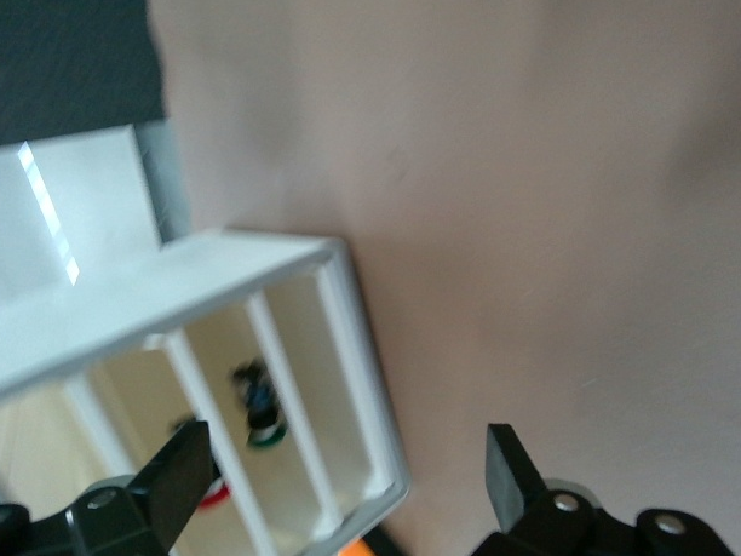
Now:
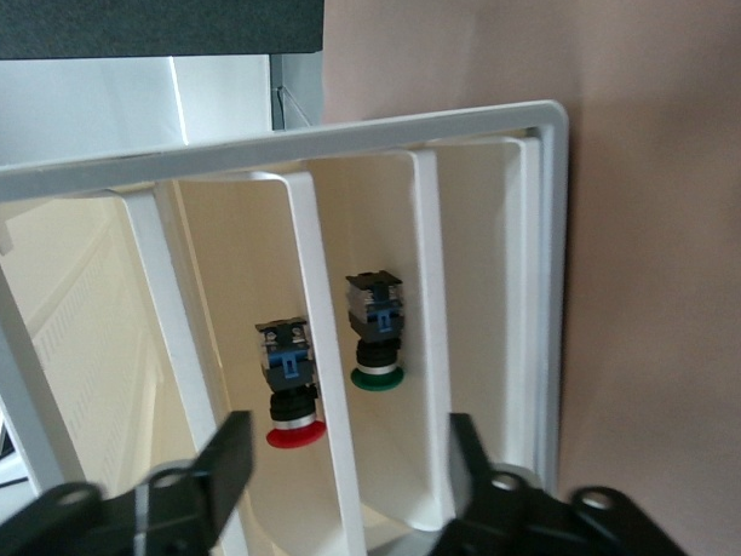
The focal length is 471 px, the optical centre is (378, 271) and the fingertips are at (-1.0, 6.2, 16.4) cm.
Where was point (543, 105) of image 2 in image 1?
[326, 245]
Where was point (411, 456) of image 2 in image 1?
[305, 485]
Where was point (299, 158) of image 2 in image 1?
[173, 322]
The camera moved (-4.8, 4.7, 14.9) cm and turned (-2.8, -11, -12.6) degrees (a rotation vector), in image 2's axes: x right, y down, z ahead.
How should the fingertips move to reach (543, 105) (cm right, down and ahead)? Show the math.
In image 1: (326, 245)
Lens distortion: small
Corrected for the turn = (326, 245) rotated by (2.8, 11, 12.6) degrees = (425, 221)
Shift in x = 425 − 543 = -118 px
Pixels from centre = 425 − 378 = 47 px
Depth = (focal length × move right − pixels from centre × move ahead) / shift = (471 × (-4.8) − 47 × 14.9) / (-118) = (-2260.8 − 700.3) / (-118) = -2961.1 / (-118) = 25.1 cm
Right of the camera = (x − centre x) × depth / focal length = (543 − 378) × 25.1 / 471 = 8.8 cm
Down from the camera = (y − centre y) × depth / focal length = (105 − 271) × 25.1 / 471 = -8.8 cm
Offset = (right, down, depth) − fingertips = (8.8, -8.8, 25.1) − (-1.0, 6.2, 16.4) = (9.8, -15.0, 8.7) cm
Between the fingers? no
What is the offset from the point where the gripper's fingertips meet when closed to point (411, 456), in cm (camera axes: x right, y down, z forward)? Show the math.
In image 1: (305, 485)
Lens distortion: small
Corrected for the turn = (305, 485) rotated by (2.8, 11, 12.6) degrees = (355, 444)
Shift in x = 355 − 411 = -56 px
Pixels from centre = 355 − 378 = -23 px
Depth = (focal length × move right − pixels from centre × move ahead) / shift = (471 × (-4.8) − (-23) × 14.9) / (-56) = (-2260.8 − (-342.7)) / (-56) = -1918.1 / (-56) = 34.3 cm
Right of the camera = (x − centre x) × depth / focal length = (411 − 378) × 34.3 / 471 = 2.4 cm
Down from the camera = (y − centre y) × depth / focal length = (456 − 271) × 34.3 / 471 = 13.5 cm
Offset = (right, down, depth) − fingertips = (2.4, 13.5, 34.3) − (-1.0, 6.2, 16.4) = (3.4, 7.3, 17.9) cm
Between the fingers? no
